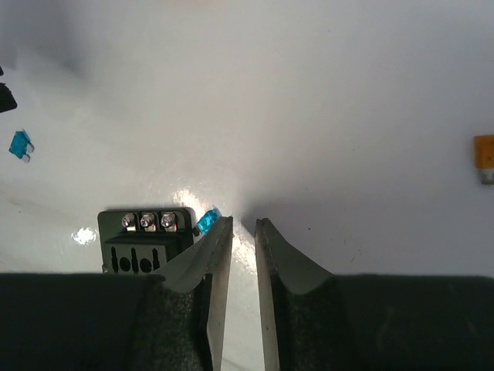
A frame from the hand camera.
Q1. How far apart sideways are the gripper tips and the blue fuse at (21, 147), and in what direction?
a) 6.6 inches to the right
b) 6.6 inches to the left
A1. b) 6.6 inches to the left

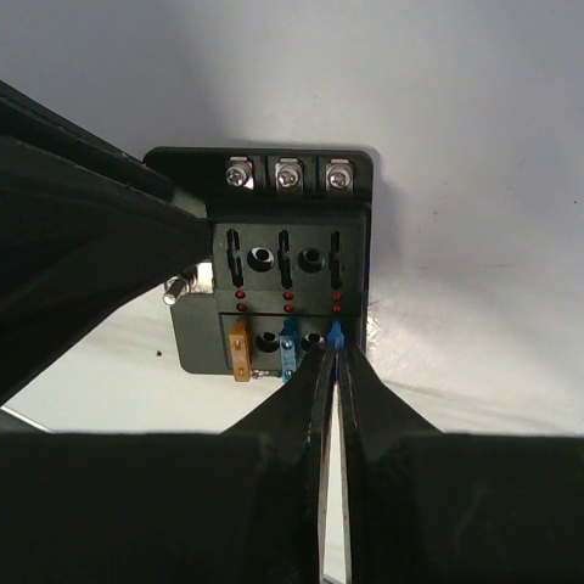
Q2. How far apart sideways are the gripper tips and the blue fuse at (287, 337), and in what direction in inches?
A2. 0.5 inches to the left

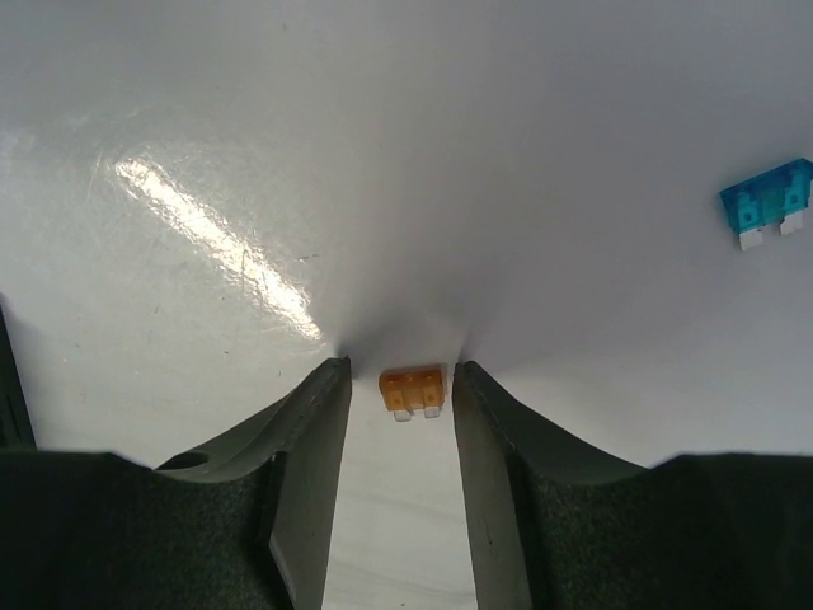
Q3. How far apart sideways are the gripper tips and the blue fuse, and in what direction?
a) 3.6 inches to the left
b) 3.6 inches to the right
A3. b) 3.6 inches to the right

